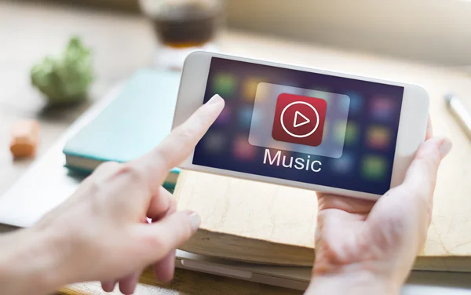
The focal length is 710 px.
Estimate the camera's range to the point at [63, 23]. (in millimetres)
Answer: 700mm
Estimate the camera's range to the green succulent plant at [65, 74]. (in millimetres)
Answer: 562mm
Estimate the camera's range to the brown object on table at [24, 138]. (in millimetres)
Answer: 518mm
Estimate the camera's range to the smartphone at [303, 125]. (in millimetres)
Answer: 419mm
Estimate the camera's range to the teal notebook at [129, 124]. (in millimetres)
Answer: 508mm
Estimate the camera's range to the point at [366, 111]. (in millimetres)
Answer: 419mm
